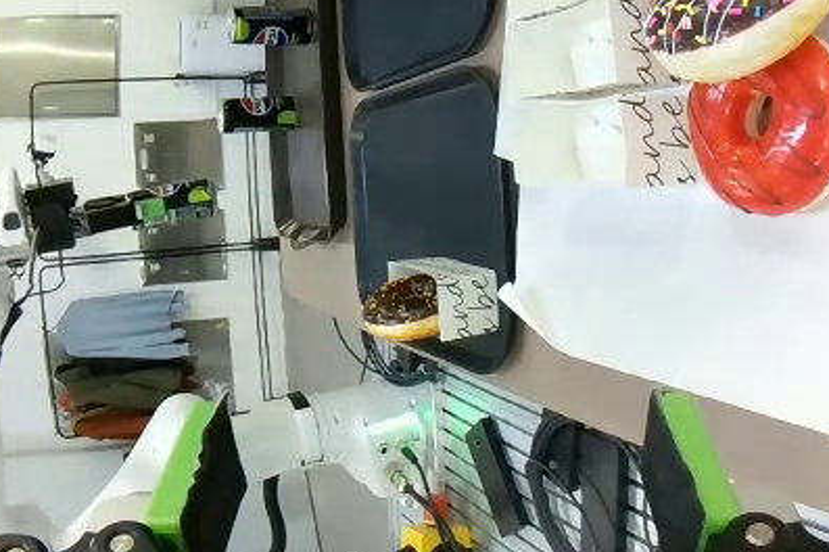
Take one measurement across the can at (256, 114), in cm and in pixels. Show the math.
Physical size ≈ 11.5 cm
Endpoints: (219, 116), (296, 112)
Apparent size = √((296 − 219)² + (116 − 112)²) = 77 px
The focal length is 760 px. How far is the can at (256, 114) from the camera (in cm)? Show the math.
Depth = focal length × physical size ÷ apparent size = 760 × 11.5 ÷ 77 = 113.5 cm
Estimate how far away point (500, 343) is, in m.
0.63
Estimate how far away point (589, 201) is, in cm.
48.0
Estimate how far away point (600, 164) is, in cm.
46.4
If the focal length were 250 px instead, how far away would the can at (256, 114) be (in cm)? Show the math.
Depth = focal length × physical size ÷ apparent size = 250 × 11.5 ÷ 77 = 37.3 cm
